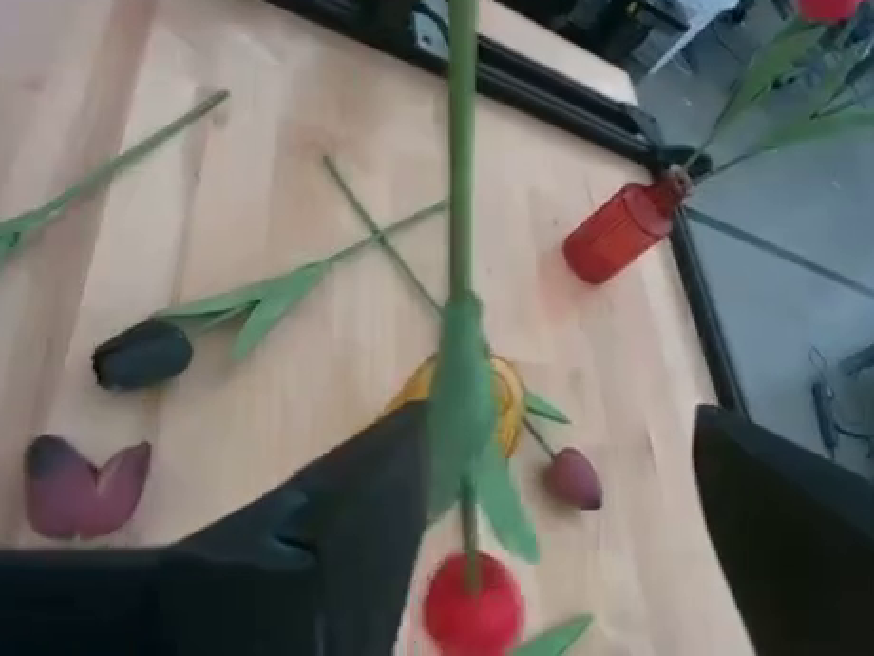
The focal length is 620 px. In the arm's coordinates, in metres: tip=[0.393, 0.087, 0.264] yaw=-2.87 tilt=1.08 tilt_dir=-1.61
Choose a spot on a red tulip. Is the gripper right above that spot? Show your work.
Red tulip: pixel (466, 605)
Spot straight below the gripper: (258, 638)
Offset right in the image ~ 0.037 m
Offset up in the image ~ -0.006 m (measured parallel to the ground, though from here the point appears above the landing spot)
Image right, in the arm's axes = (cos(yaw), sin(yaw)) = (cos(-2.87), sin(-2.87)) = (-0.963, -0.268)
Image up, in the arm's axes = (-sin(yaw), cos(yaw)) = (0.268, -0.963)
Move = offset right * image right + offset up * image up = 0.037 * (-0.963, -0.268) + (-0.006) * (0.268, -0.963) = (-0.037, -0.004) m
Goal = tip + move = (0.393, 0.087) + (-0.037, -0.004) = (0.356, 0.083) m
Length of the move = sqrt((-0.037)**2 + (-0.004)**2) = 0.037 m
Lined up (within 0.02 m)? 0.037 >= 0.02, so no
